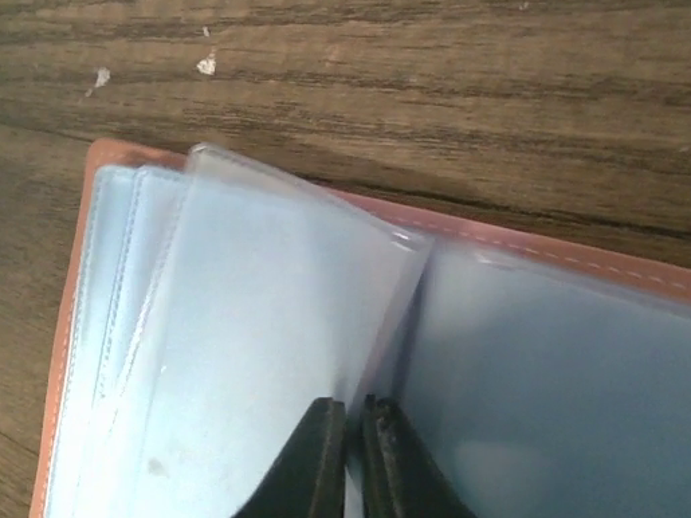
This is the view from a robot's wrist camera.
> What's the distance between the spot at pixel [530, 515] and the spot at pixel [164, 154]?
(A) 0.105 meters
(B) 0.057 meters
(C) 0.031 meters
A
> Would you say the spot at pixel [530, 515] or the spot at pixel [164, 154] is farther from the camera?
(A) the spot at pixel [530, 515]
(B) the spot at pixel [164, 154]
B
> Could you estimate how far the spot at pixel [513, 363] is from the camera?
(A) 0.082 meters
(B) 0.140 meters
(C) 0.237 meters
A
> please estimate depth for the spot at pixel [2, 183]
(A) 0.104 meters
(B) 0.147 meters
B
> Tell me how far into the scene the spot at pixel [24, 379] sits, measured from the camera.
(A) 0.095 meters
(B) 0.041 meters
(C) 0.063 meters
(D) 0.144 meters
D
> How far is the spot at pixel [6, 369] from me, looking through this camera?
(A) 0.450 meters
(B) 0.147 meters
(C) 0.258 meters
B
